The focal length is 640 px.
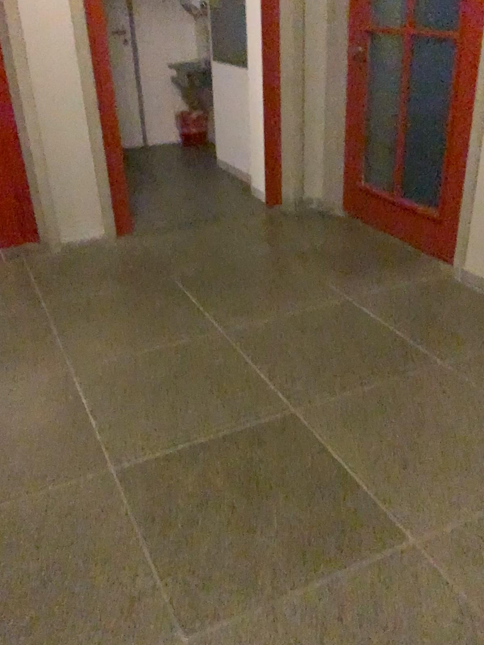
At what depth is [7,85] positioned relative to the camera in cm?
347

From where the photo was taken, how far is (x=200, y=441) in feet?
7.21

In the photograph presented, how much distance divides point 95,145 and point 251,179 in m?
1.22

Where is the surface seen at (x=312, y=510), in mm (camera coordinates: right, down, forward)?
(206, 552, 1882)

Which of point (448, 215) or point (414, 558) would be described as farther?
point (448, 215)

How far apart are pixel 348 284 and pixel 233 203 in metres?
1.54

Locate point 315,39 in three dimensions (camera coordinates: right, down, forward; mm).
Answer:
(456, -1759, 3999)

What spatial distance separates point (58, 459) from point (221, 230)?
2.19 metres

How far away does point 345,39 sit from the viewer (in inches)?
154

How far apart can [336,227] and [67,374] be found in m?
2.08

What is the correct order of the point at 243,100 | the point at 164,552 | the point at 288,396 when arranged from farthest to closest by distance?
the point at 243,100 > the point at 288,396 > the point at 164,552

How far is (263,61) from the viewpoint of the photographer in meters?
4.05

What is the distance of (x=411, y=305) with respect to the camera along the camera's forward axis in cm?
299

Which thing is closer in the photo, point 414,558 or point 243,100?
point 414,558

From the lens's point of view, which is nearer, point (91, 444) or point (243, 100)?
point (91, 444)

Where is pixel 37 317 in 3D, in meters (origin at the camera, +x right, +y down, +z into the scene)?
(-0.97, -0.02, 3.08)

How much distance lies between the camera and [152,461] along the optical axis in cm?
211

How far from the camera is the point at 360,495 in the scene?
1929 mm

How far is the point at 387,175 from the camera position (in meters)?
3.78

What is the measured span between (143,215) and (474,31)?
2319 millimetres

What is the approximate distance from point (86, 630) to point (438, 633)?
85 centimetres

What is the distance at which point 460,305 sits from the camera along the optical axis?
2967 millimetres

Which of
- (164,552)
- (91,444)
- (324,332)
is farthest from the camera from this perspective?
(324,332)
